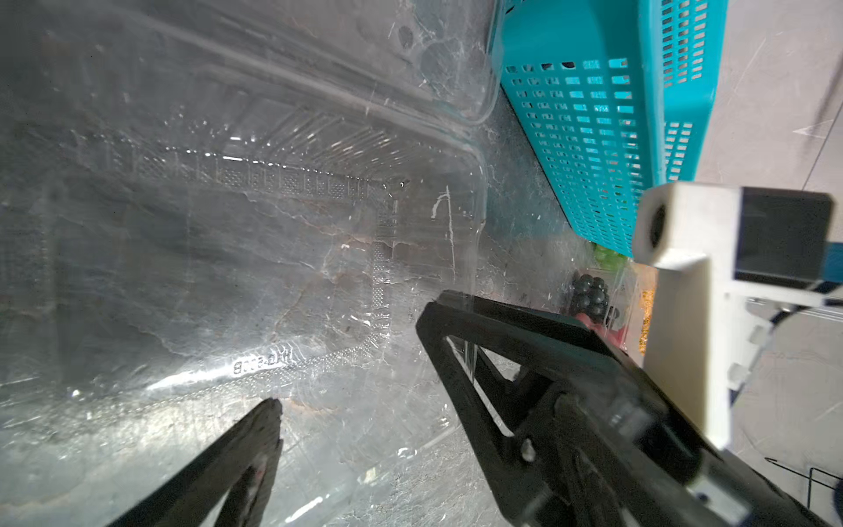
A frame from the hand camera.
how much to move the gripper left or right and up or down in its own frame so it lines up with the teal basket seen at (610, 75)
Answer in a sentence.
It's 10.5 cm to the right and 9.6 cm up in the gripper's frame.
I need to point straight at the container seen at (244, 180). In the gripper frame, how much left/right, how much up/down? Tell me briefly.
Go 7.1 cm to the left and 5.9 cm up.
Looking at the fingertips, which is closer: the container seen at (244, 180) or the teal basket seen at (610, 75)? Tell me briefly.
The container is nearer.
